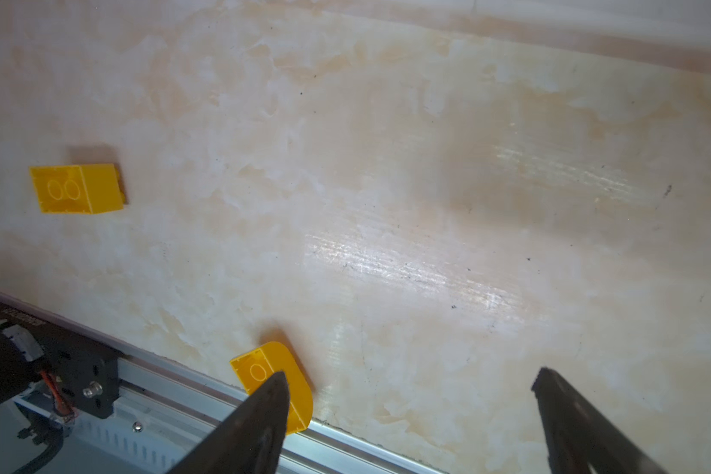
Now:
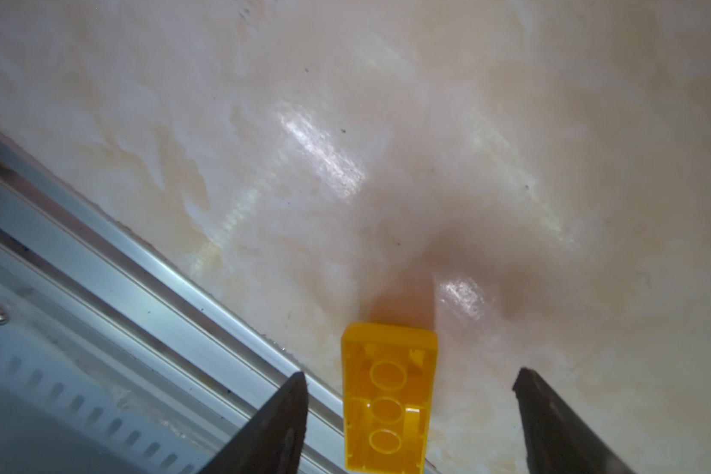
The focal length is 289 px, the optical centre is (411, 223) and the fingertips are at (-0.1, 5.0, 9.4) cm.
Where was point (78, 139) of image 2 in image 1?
[139, 328]
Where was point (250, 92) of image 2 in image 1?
[178, 278]
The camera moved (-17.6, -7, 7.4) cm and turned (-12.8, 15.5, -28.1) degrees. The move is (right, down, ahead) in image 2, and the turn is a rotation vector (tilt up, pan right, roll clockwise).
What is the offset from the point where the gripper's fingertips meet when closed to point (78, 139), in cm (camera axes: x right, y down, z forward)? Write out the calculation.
Match in image 1: (139, 328)
Lens distortion: small
Corrected for the turn = (139, 328) rotated by (12.8, -15.5, 28.1) degrees = (-73, 72)
Shift in x = -73 - 78 = -151 px
Pixels from centre = -73 - 411 = -484 px
Depth = (focal length * move right - pixels from centre * move ahead) / shift = (289 * (-17.6) - (-484) * 7.4) / (-151) = (-5086.4 - (-3581.6)) / (-151) = -1504.8 / (-151) = 10.0 cm
Right of the camera ≈ -11.6 cm
Down from the camera ≈ -2.7 cm
Offset = (right, down, depth) - fingertips = (-11.6, -2.7, 10.0) - (-0.1, 5.0, 9.4) = (-11.5, -7.7, 0.6) cm
Between the fingers? no
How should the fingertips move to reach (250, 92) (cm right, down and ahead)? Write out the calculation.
Match in image 1: (178, 278)
Lens distortion: small
Corrected for the turn = (178, 278) rotated by (12.8, -15.5, 28.1) degrees = (18, 39)
Shift in x = 18 - 250 = -232 px
Pixels from centre = 18 - 411 = -393 px
Depth = (focal length * move right - pixels from centre * move ahead) / shift = (289 * (-17.6) - (-393) * 7.4) / (-232) = (-5086.4 - (-2908.2)) / (-232) = -2178.2 / (-232) = 9.4 cm
Right of the camera ≈ -5.3 cm
Down from the camera ≈ -4.0 cm
Offset = (right, down, depth) - fingertips = (-5.3, -4.0, 9.4) - (-0.1, 5.0, 9.4) = (-5.2, -9.0, 0.0) cm
Between the fingers? no
